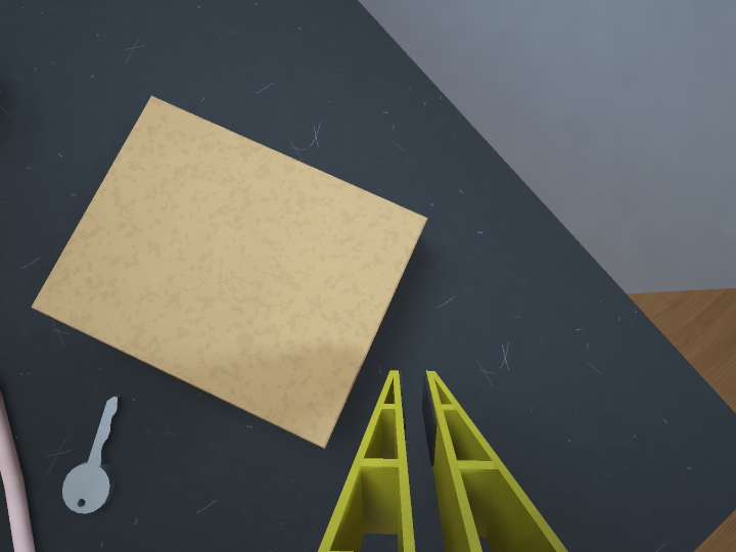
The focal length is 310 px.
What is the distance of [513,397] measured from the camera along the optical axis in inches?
6.43

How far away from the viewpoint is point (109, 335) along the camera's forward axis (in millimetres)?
135

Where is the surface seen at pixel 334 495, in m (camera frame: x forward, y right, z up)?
(0.158, -0.017, -0.113)

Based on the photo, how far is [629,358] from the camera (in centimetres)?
16.6

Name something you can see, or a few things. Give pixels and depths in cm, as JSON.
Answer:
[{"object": "key", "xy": [93, 471], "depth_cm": 15.5}, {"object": "box", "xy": [233, 269], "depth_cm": 13.8}]

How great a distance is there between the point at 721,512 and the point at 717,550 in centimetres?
148.9

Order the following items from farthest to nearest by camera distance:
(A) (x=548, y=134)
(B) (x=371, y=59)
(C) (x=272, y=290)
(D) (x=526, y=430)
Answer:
(A) (x=548, y=134) > (B) (x=371, y=59) > (D) (x=526, y=430) > (C) (x=272, y=290)

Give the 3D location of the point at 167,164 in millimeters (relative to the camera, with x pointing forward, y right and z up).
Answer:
(143, -94, 52)

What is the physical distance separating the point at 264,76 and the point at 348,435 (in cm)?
21.0

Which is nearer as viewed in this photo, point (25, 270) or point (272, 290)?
point (272, 290)

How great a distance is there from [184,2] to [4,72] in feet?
0.371

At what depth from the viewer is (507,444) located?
16.1cm

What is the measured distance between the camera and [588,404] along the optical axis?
0.163m

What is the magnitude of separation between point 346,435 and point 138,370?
0.116 m

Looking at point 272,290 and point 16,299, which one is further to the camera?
point 16,299

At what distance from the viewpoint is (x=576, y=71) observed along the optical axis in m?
0.282

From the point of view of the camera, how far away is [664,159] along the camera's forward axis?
0.890 ft

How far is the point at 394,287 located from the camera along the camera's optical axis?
138mm
